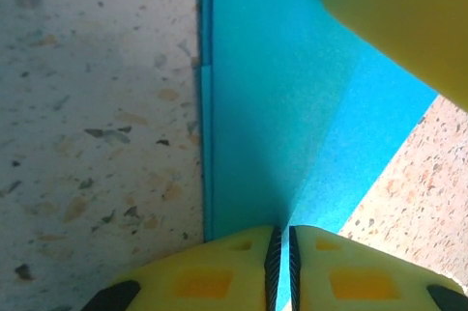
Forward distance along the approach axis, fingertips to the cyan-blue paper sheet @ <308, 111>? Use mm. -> approximately 6 millimetres
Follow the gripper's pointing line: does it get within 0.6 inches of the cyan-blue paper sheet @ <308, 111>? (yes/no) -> no
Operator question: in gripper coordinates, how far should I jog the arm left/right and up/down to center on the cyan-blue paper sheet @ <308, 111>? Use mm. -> right 6 millimetres; up 34 millimetres
